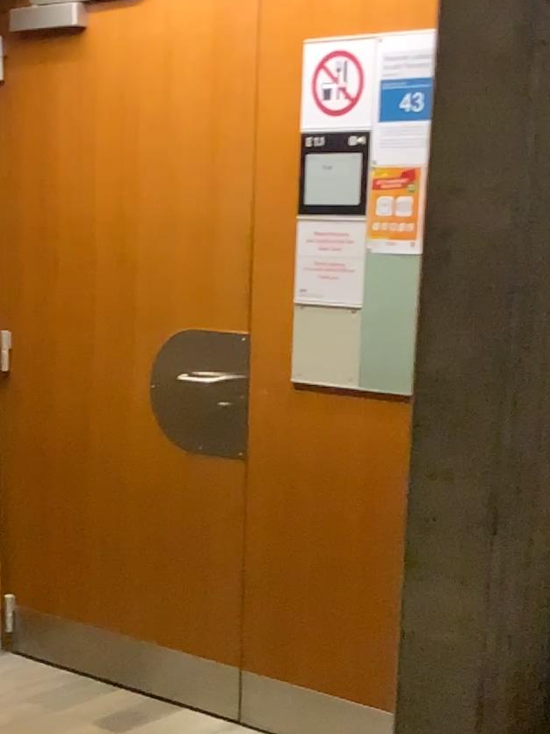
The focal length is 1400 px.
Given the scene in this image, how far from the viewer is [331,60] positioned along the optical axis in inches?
142

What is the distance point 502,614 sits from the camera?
2.43 meters

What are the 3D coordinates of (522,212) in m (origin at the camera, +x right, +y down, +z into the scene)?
(0.40, -0.25, 2.38)

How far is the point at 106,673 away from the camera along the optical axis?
169 inches

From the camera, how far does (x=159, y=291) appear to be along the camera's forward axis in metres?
4.04

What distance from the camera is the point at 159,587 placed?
4154 mm

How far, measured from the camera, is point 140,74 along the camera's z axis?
402 cm

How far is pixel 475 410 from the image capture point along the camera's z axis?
2.34 meters

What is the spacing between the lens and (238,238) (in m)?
3.86

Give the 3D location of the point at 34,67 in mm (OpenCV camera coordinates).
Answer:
(-727, -899, 4291)

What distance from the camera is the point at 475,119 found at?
228 centimetres
